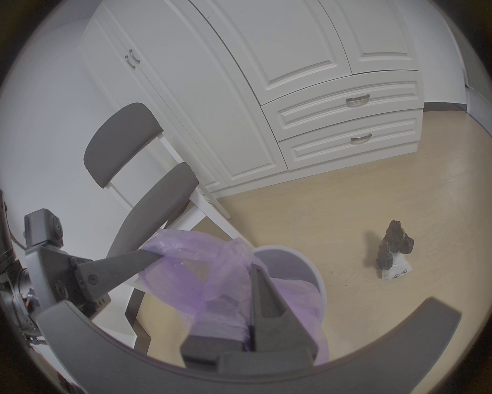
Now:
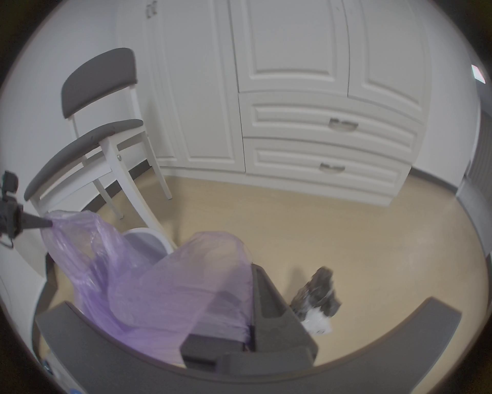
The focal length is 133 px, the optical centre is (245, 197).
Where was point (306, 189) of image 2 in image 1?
[344, 164]
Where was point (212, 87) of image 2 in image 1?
[234, 109]
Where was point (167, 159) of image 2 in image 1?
[210, 185]
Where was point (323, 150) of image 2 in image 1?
[349, 127]
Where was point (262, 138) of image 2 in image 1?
[294, 137]
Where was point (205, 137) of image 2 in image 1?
[242, 153]
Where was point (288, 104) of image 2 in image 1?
[308, 99]
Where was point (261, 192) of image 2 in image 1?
[308, 182]
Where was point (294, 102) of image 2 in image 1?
[311, 96]
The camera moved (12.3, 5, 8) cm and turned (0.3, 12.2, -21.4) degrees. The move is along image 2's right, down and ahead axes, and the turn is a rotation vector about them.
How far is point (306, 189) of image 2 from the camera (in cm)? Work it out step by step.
In image 1: (344, 164)
Lens distortion: too large to triangulate
Estimated depth ≈ 61.9 cm
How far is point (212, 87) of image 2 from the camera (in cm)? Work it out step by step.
In image 1: (234, 109)
Lens distortion: too large to triangulate
Estimated depth ≈ 44.0 cm
